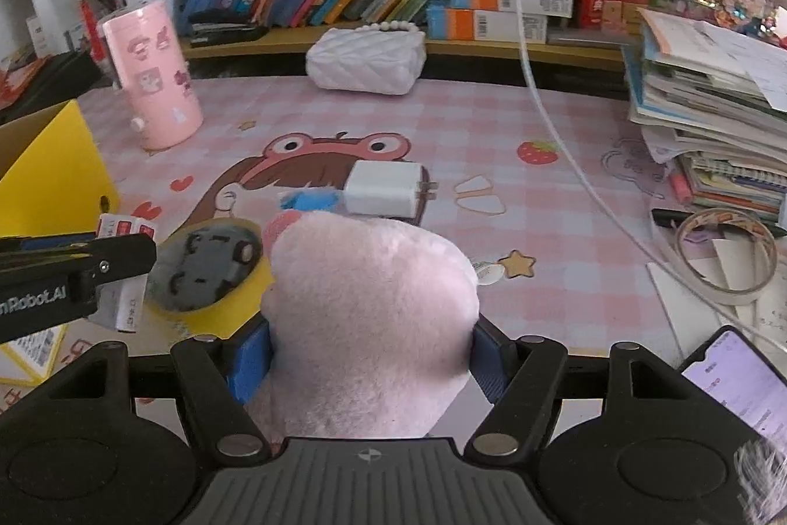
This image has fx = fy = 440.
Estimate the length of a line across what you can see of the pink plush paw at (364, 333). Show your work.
Real size ~ 5.7 cm
Endpoints: (269, 324), (470, 344)
Size in the image = sqrt((470 - 269)**2 + (344 - 324)**2) = 202 px
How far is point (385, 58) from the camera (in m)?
0.441
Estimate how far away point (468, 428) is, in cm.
20.0
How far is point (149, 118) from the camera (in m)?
0.429
